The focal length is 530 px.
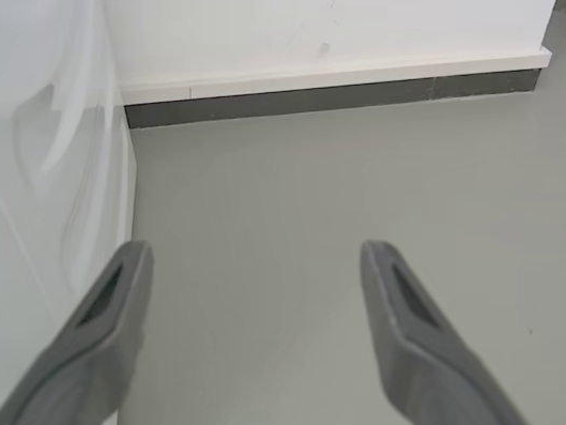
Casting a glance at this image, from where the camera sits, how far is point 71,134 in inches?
16.97

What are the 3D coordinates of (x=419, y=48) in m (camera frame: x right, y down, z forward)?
(0.214, -0.258, 0.854)

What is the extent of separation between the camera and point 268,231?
0.698 m

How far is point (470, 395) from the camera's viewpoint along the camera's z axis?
0.265 ft

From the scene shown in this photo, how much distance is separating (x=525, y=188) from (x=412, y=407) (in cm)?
74.1

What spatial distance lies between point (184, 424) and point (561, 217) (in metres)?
0.544

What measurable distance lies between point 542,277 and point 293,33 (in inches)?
18.99

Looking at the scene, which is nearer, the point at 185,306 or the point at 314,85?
the point at 185,306

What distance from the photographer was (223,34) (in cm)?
79.4

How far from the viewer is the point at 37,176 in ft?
1.090

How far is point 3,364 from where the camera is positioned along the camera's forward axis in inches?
10.76

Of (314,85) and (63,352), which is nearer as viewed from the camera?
(63,352)

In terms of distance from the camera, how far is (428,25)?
0.832 meters

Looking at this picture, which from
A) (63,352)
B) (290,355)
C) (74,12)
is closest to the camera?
(63,352)

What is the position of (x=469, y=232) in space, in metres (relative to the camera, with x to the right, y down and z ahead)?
(0.237, 0.025, 0.695)

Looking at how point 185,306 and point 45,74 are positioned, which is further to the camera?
point 185,306

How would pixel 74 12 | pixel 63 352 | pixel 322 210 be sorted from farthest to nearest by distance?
pixel 322 210, pixel 74 12, pixel 63 352

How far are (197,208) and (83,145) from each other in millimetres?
269

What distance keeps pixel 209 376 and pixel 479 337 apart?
290 mm

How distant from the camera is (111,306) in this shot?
90 mm

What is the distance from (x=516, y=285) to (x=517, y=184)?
190 millimetres

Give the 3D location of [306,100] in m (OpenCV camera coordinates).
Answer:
(0.037, -0.186, 0.881)

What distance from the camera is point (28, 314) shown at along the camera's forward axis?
288mm
